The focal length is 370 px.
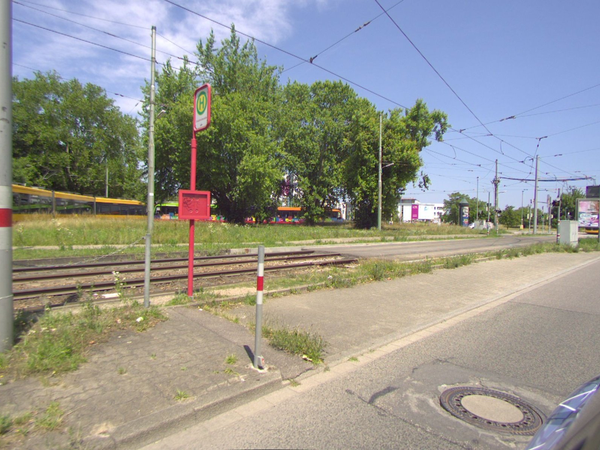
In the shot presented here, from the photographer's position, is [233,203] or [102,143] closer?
[233,203]

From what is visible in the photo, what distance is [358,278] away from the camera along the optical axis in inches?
319

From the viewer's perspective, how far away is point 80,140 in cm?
5670

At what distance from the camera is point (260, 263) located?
484 inches

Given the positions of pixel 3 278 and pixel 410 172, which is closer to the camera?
pixel 3 278

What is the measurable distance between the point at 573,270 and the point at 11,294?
15385 millimetres

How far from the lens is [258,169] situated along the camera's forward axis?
34152mm

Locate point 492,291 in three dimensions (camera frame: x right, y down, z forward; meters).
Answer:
(4.15, 1.39, 8.39)

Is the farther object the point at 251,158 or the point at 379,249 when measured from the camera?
the point at 251,158

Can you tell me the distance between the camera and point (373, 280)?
865 cm

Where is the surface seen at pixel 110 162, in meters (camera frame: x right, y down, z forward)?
(-30.59, -9.73, 58.02)

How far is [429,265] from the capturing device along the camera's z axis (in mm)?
10846

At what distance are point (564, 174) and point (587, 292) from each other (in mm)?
49219

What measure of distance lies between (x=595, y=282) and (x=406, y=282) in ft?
17.9

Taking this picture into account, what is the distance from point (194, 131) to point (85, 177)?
61809mm

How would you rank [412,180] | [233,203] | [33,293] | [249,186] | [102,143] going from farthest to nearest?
[102,143] → [233,203] → [412,180] → [249,186] → [33,293]

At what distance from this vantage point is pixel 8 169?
164 feet

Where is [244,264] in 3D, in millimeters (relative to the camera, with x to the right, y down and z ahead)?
(-1784, 1219, 11796)

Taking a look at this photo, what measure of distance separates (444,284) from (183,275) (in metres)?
6.07

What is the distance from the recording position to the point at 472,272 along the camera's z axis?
1115 cm

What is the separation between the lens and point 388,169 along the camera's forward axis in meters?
38.3

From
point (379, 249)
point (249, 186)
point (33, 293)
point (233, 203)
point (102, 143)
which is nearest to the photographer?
point (33, 293)

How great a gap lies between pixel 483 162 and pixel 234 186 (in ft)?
71.3
